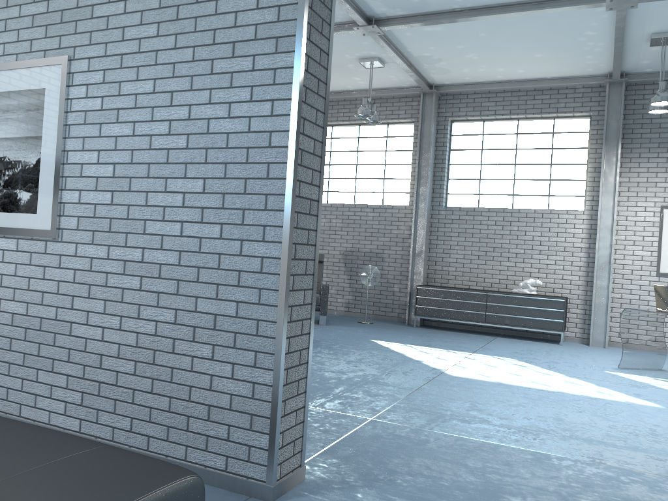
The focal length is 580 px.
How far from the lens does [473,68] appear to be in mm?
8652

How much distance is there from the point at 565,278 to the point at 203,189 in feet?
24.3

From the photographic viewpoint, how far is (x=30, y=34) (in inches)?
132

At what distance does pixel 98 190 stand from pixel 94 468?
5.27 ft

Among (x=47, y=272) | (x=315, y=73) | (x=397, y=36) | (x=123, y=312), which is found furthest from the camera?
(x=397, y=36)

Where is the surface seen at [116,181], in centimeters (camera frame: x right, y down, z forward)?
(-114, -36, 303)

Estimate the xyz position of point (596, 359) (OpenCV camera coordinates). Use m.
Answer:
(3.29, 1.37, 7.26)

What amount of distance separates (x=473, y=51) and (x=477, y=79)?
1.24 m

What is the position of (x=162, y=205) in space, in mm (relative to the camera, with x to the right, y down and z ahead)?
(-860, -224, 2896)

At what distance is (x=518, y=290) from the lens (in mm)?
8858

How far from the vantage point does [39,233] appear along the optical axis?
127 inches

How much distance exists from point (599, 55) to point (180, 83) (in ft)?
22.3

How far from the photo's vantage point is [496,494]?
2835mm

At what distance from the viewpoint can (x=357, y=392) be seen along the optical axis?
4719 mm

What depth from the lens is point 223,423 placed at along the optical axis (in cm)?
270

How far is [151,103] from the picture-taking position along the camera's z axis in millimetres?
2944

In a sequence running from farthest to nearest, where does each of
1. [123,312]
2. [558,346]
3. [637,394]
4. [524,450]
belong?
[558,346] > [637,394] > [524,450] > [123,312]

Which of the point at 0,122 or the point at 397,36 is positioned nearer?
the point at 0,122

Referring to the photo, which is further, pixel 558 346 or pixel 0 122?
pixel 558 346

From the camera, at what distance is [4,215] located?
3365 millimetres

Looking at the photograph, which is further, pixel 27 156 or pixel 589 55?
pixel 589 55

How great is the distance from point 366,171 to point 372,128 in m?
0.77

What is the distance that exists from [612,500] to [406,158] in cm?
790
